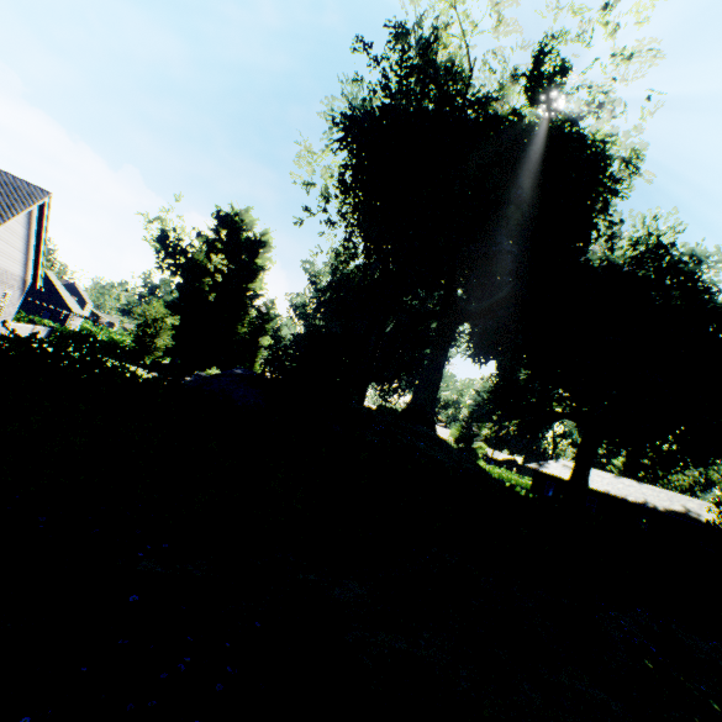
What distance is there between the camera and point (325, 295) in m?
64.4

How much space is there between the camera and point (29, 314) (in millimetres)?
56922

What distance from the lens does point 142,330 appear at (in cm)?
2360

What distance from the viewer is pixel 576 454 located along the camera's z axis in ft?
122

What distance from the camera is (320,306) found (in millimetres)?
58487

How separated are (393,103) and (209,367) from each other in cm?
3727

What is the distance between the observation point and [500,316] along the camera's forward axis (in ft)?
106

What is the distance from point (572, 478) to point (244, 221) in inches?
1931

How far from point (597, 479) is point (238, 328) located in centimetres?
4741

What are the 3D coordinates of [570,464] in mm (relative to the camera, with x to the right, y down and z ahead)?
(25972, 12807, 48593)

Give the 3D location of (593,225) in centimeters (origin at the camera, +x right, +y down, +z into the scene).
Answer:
(1440, -845, 2406)

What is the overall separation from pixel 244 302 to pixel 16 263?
33011 mm

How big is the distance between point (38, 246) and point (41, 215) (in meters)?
2.17

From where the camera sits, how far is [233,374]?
24.6 meters

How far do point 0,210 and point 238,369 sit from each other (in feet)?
44.8

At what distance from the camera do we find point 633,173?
21.6 meters

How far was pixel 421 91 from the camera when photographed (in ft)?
58.8

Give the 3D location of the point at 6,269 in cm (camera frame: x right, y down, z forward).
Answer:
(-1770, -458, 2007)
